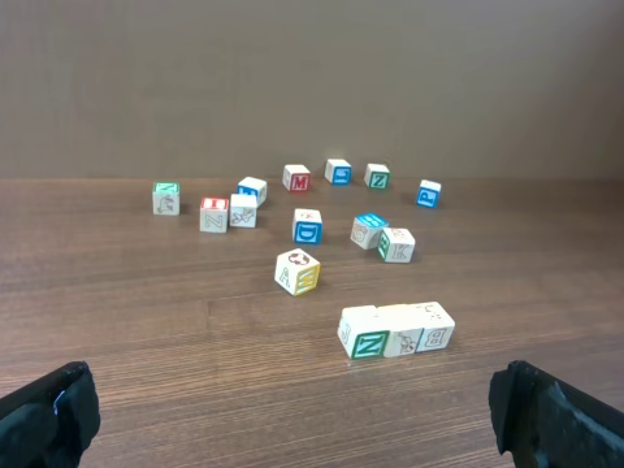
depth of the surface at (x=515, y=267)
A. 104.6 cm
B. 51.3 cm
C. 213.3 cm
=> B
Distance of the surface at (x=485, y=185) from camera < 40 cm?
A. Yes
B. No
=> B
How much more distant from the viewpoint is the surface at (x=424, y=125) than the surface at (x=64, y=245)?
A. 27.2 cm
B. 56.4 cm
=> A
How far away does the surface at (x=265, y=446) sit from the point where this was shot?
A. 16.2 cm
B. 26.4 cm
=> B
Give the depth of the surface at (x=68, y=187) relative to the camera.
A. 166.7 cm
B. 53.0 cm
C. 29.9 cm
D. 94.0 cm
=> B
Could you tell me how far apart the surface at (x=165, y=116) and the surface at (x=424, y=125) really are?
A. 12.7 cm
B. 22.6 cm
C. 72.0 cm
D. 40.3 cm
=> D
